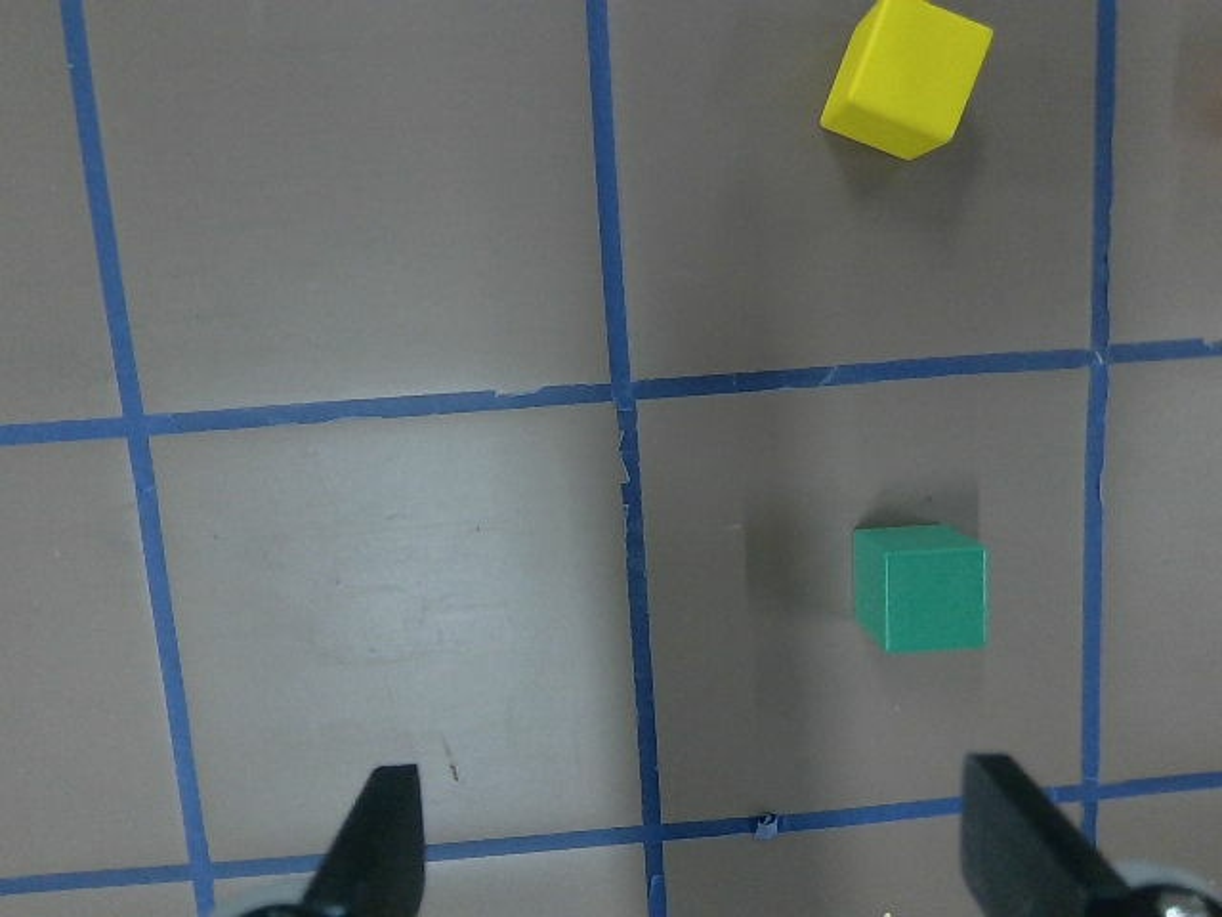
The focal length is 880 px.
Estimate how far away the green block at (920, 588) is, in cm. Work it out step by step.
Physical size ≈ 6.1 cm
Opposite edges: (856, 590), (986, 587)
Size in the image = sqrt((986 - 856)^2 + (590 - 587)^2) = 130 px
Distance from the camera = focal length * physical size / size in the image = 880 * 6.1 / 130 = 41.3 cm
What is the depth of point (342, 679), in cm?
45.5
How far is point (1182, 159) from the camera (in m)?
0.432
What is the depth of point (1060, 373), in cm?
44.6
